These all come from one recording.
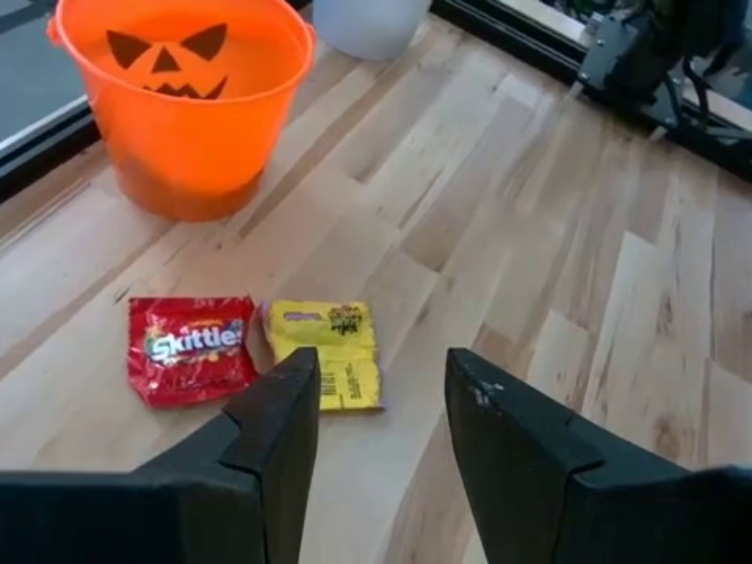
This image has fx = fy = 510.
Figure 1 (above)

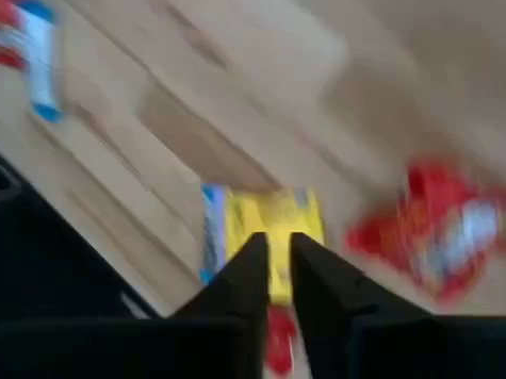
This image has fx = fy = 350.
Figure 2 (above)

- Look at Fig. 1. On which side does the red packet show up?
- left
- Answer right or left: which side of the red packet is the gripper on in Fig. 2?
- left
